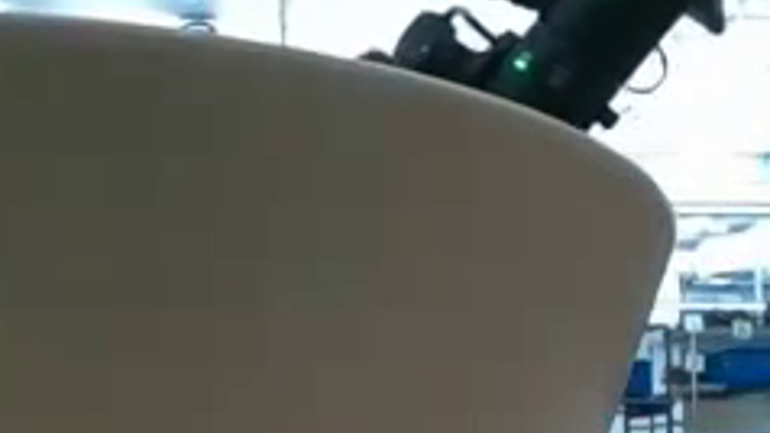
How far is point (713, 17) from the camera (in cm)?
49.5
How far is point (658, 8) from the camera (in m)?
0.501
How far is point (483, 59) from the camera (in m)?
0.544
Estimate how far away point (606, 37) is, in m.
0.505
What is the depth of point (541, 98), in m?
0.517
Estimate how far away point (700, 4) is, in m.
0.490
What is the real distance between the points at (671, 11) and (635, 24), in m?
0.020
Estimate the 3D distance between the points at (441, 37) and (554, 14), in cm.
6.6
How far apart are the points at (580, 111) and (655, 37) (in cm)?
4.9
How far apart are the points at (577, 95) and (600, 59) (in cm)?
1.9
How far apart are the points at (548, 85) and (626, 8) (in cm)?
4.9
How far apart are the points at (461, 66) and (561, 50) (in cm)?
6.2
